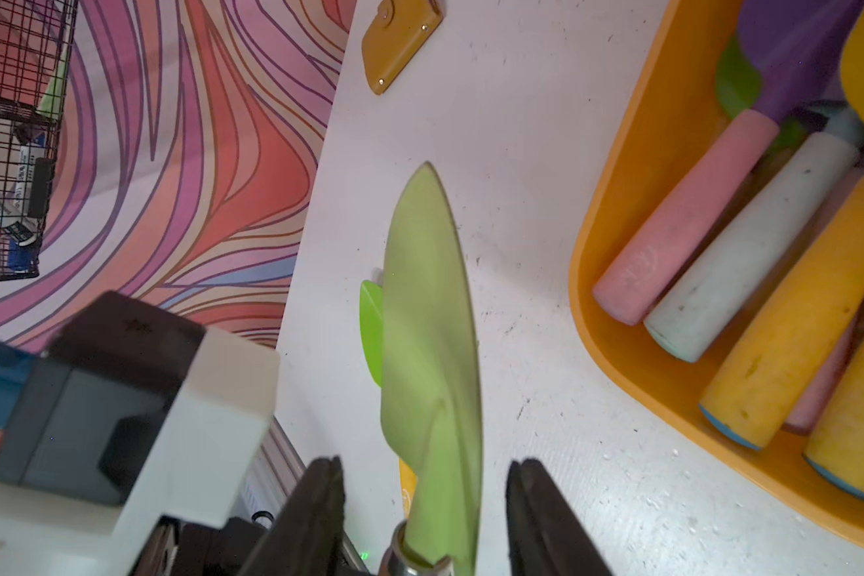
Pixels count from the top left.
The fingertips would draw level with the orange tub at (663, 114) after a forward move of 6.4 in.
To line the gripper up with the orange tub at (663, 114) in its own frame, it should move 4.5 in to the right and 1.5 in up.
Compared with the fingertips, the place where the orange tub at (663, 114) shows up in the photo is higher.
